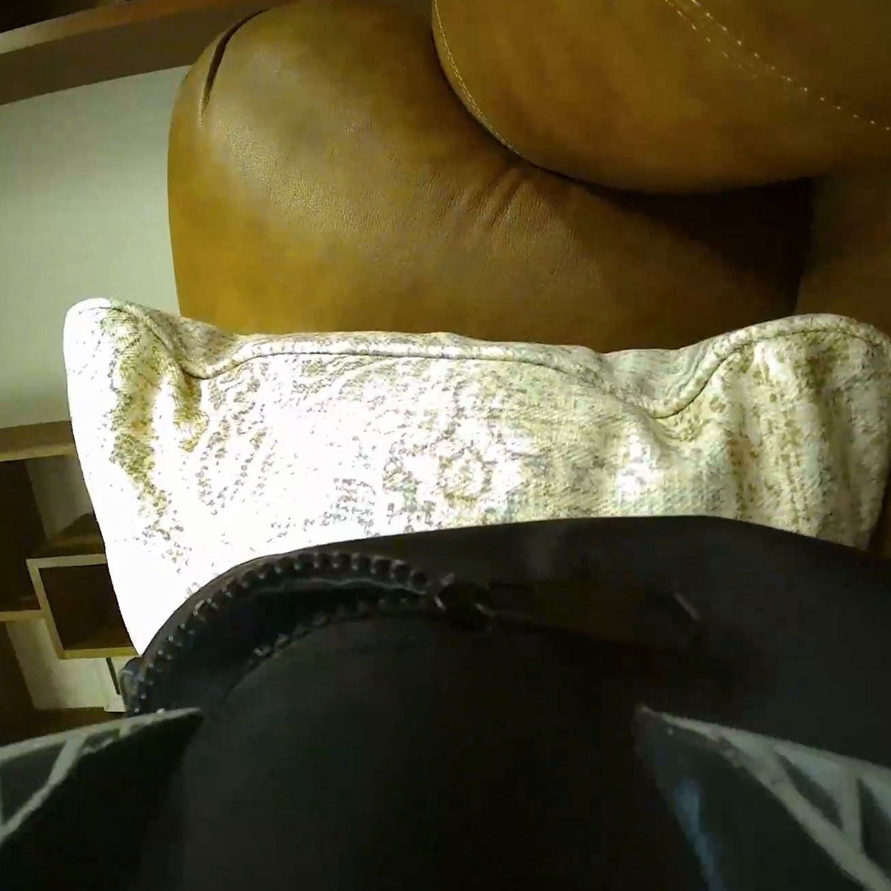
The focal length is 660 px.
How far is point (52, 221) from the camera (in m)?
1.424
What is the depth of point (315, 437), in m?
0.288
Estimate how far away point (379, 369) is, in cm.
30.1
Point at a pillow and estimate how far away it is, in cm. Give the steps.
Position in the image: (228, 452)
Endpoints: (84, 473), (884, 489)
Size in the image = √((884 - 84)² + (489 - 473)²) = 800 px
Physical size ≈ 36.5 cm
Distance from the camera = focal length · physical size / size in the image = 660 · 36.5 / 800 = 30.1 cm
